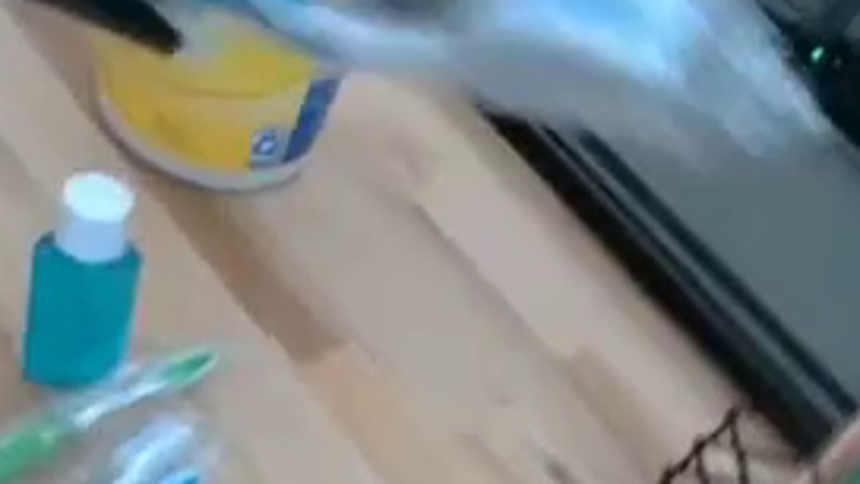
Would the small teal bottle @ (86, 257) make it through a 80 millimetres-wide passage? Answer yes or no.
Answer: yes
